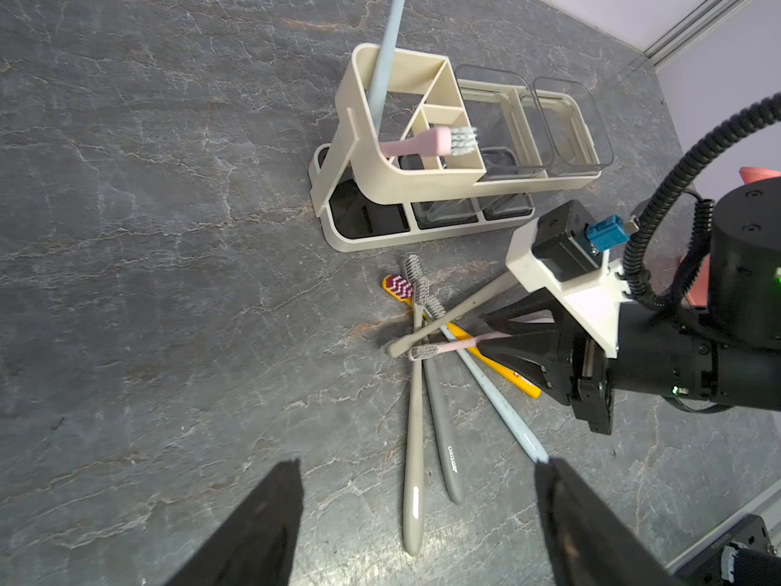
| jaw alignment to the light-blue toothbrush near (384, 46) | 1.7 cm to the left / 10.6 cm up |
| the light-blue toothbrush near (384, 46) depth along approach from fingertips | 17.9 cm |
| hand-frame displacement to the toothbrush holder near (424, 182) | 0.6 cm to the right / 4.0 cm up / 15.1 cm forward |
